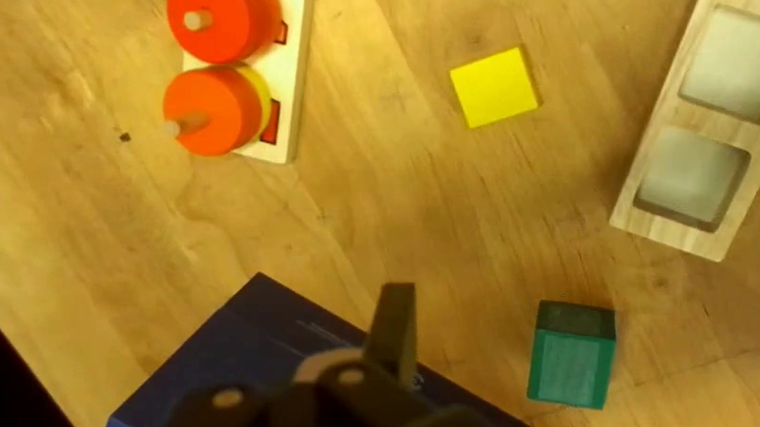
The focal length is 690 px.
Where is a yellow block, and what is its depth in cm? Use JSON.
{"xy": [493, 85], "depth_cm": 29.7}
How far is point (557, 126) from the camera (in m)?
0.308
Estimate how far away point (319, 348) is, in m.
0.337
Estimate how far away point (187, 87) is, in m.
0.285
